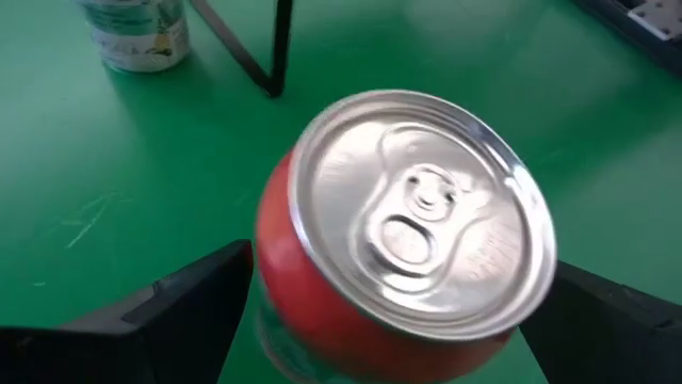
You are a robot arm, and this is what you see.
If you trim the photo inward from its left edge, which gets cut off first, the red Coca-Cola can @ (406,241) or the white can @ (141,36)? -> The white can.
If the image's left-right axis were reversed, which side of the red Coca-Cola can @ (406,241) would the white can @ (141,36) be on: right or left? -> Right.
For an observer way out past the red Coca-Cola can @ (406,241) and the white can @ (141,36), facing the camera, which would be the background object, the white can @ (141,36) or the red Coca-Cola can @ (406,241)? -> The red Coca-Cola can.
